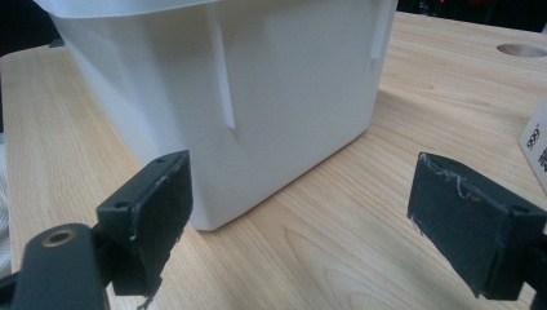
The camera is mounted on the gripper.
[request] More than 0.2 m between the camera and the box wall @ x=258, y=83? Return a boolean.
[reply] false
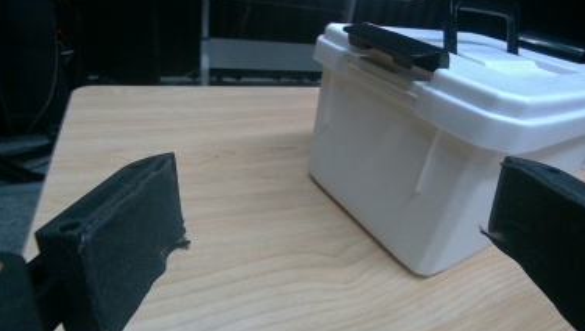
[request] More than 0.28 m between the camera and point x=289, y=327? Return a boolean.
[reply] false
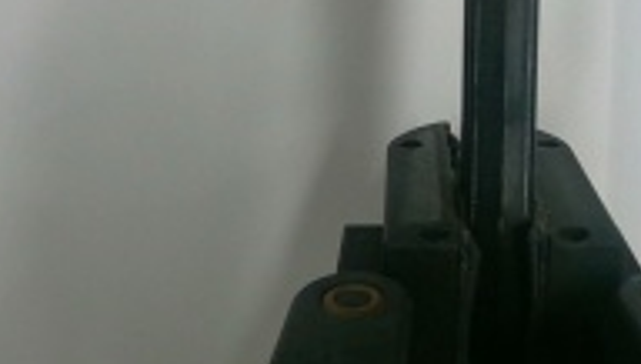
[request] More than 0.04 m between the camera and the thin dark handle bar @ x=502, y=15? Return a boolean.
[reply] true
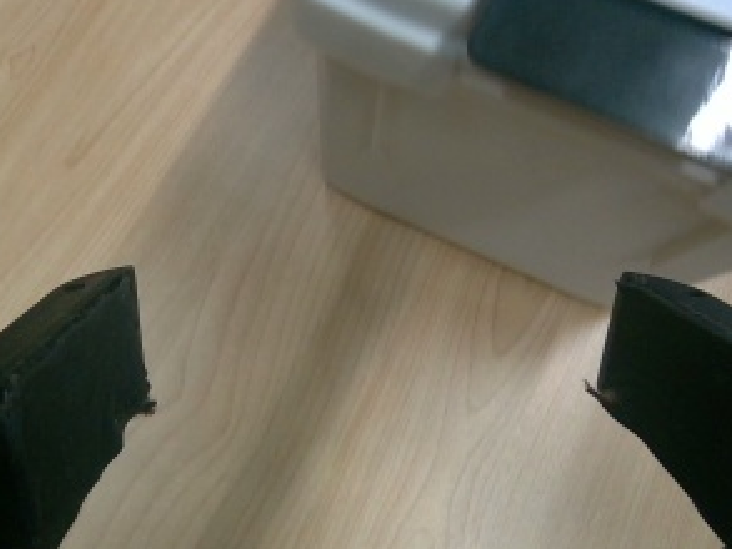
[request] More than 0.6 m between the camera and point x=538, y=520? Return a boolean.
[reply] false
